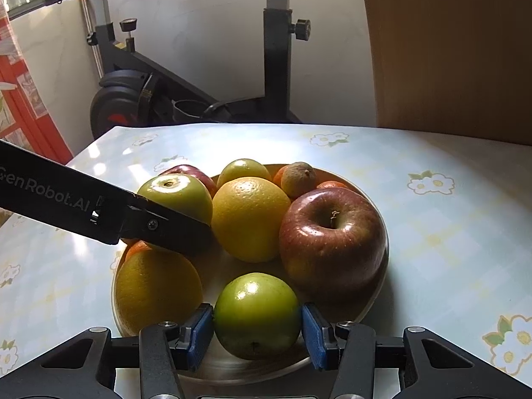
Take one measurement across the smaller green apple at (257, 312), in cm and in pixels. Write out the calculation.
Real span: about 3.8 cm
Opposite edges: (257, 272), (257, 359)
Apparent span = 359 - 272 = 87 px
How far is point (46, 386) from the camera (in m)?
0.054
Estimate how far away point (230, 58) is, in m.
1.005
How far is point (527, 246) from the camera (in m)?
0.178
